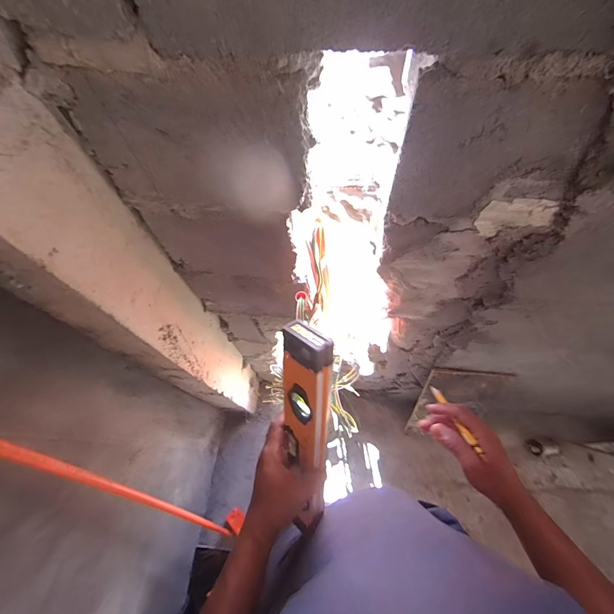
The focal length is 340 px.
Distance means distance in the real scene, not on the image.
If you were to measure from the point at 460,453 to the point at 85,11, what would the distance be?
2.060 feet

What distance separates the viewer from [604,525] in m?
1.305

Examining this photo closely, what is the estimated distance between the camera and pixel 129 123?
1.269 ft

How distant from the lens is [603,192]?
376 mm

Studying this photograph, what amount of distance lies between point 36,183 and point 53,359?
0.333 metres

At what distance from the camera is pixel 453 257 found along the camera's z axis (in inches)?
21.90

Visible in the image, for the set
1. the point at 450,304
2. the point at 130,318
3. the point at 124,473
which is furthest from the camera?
the point at 124,473

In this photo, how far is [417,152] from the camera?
38.5 cm

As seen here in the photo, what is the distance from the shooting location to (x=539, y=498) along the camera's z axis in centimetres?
138.2

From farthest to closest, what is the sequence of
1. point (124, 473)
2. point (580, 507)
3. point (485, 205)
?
point (580, 507) → point (124, 473) → point (485, 205)

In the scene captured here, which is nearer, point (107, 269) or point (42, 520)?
point (107, 269)

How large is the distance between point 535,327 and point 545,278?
0.552 ft

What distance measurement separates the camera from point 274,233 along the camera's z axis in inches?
22.15

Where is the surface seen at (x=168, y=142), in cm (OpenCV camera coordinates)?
(-16.7, -19.7, 40.8)

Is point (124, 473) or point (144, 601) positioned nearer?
point (124, 473)

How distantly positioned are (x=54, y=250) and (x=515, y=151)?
539 mm

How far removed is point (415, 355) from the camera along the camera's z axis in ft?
3.373

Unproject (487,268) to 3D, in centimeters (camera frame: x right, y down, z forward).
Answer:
(29.8, -6.4, 56.1)

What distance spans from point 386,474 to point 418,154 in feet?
4.421

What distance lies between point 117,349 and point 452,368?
0.891 metres

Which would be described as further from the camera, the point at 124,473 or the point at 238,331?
the point at 238,331

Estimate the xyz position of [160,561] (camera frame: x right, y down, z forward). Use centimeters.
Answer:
(-47.7, 82.9, 110.9)

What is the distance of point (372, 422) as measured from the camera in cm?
149.1
